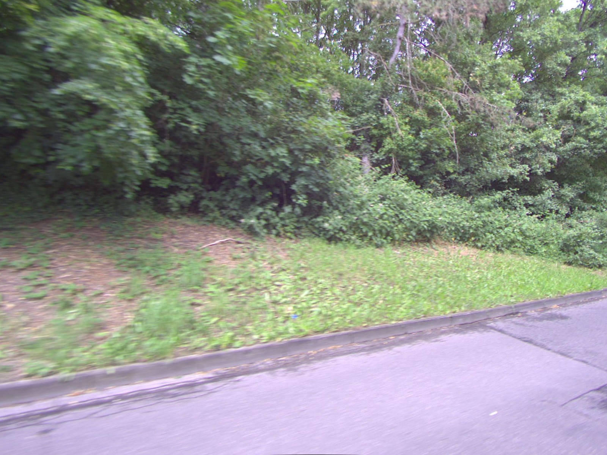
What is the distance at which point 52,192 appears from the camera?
22.7ft

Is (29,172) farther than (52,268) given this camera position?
Yes

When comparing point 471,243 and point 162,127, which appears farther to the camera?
point 471,243

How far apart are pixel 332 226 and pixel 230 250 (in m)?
2.50

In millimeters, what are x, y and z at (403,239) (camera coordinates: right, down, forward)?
(2605, 303, 9602)

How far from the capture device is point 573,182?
14.2 meters

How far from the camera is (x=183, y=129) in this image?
7.67m

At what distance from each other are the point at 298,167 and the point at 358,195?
1544mm

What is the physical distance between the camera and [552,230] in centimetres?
1248

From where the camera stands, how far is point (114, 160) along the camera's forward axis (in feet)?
18.7

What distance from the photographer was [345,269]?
6.82m

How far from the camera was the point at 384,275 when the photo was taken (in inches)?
283

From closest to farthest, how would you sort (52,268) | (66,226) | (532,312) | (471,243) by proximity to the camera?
(52,268) → (66,226) → (532,312) → (471,243)

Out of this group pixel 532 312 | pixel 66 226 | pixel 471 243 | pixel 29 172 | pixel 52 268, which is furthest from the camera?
pixel 471 243

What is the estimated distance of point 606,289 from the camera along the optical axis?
31.4 ft

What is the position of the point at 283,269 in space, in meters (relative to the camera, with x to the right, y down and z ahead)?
(-0.33, 0.69, 6.36)

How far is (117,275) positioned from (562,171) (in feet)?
56.5

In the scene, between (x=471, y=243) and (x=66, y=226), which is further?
(x=471, y=243)

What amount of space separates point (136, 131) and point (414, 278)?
5370 mm

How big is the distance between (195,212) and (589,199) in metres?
15.9

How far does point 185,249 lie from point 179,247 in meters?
0.11

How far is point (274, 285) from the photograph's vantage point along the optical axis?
19.4 feet

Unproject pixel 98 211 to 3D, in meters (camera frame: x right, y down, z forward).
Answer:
(-3.78, -0.28, 7.06)
